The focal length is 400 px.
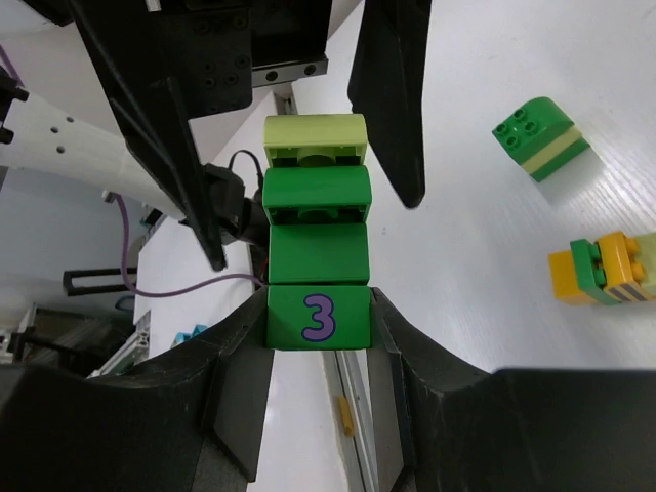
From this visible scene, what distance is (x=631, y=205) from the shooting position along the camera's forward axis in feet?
0.948

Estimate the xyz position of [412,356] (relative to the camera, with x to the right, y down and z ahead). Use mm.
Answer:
(15, 23, 82)

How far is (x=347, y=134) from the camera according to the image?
0.123 metres

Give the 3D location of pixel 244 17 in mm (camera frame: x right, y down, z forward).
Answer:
(-36, -89, 157)

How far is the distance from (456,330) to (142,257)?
2.975 ft

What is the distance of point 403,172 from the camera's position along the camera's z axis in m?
0.174

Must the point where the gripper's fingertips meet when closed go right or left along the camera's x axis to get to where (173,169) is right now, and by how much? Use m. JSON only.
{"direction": "left", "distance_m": 0.049}

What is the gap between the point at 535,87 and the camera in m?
0.370

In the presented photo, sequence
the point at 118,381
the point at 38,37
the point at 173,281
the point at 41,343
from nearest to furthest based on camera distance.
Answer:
the point at 118,381
the point at 38,37
the point at 173,281
the point at 41,343

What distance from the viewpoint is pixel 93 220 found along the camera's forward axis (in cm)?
245.3

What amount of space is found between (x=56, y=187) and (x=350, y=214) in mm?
2754

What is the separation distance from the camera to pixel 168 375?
0.069 metres

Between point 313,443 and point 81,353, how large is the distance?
251.6 cm

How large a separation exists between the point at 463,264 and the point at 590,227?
0.108 m

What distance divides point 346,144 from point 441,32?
1.440 feet

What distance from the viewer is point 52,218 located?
231.5 cm

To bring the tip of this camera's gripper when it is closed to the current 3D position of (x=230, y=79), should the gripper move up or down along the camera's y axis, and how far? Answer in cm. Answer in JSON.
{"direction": "up", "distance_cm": 9.1}

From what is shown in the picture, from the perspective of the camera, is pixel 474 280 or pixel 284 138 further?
pixel 474 280

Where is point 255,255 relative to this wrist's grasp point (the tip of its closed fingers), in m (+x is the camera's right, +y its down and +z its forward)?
(-0.125, 0.001, 0.498)

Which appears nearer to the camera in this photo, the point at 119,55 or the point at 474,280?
the point at 119,55

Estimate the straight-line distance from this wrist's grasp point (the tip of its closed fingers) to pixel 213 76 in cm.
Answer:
10.5

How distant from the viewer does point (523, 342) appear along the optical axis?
1.042 ft

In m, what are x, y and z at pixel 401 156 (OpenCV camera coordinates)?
(0.027, -0.037, 0.172)

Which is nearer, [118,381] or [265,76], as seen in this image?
[118,381]

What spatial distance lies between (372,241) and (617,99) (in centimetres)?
26.2

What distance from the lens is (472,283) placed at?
0.363 metres

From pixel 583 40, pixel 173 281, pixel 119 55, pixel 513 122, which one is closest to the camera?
pixel 119 55
